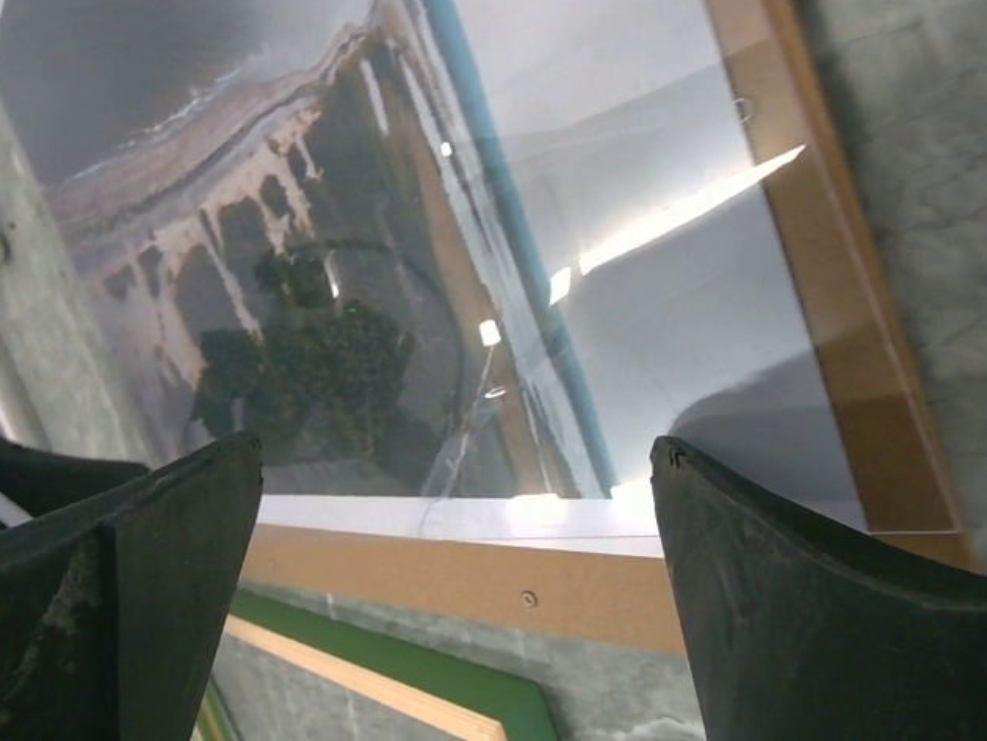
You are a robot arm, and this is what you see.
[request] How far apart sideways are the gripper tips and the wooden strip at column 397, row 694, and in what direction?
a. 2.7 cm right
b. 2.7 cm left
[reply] b. 2.7 cm left
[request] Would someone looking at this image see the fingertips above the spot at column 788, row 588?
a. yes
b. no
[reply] a. yes
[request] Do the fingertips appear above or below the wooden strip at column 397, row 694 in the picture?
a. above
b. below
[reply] a. above
